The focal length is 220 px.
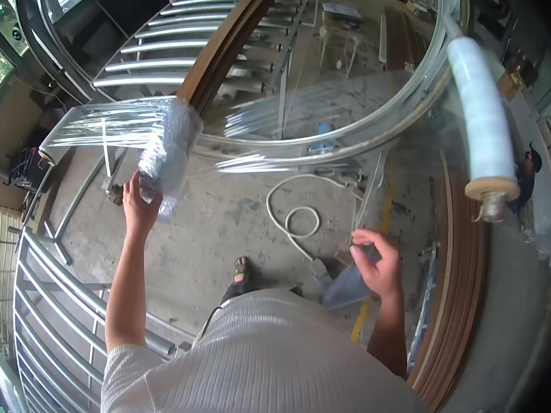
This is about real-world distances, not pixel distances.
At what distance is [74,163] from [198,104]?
2220 mm

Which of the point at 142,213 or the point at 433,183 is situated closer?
the point at 142,213

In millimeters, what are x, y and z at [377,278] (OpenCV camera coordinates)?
(175, 122, 335)

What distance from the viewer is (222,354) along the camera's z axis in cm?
22.1

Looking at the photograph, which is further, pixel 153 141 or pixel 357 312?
pixel 357 312

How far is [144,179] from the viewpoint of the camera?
46.1 cm

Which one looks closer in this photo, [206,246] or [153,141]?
[153,141]

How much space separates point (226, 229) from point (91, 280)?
1.398 m

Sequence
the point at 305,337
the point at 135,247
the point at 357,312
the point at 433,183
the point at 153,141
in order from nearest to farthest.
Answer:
the point at 305,337 → the point at 135,247 → the point at 153,141 → the point at 357,312 → the point at 433,183

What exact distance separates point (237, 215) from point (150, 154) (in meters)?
1.082

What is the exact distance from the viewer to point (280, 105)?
1099 millimetres

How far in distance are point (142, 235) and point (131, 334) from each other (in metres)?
0.210

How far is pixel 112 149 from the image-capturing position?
133.5 cm

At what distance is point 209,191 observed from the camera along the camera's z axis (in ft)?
5.126

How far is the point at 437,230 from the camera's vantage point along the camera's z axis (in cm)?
145.1

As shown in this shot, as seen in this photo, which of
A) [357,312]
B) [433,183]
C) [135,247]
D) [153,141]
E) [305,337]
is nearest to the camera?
[305,337]

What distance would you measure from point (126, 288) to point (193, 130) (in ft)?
1.415

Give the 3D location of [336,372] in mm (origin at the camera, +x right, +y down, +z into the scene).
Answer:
(82, 202, 209)

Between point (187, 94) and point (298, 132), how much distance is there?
51.15 inches

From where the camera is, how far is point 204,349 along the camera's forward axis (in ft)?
0.731

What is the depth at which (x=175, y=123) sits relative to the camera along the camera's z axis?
1.589 ft

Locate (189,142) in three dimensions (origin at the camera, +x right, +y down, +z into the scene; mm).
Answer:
(-226, -171, 543)

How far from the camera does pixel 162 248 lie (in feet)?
4.772
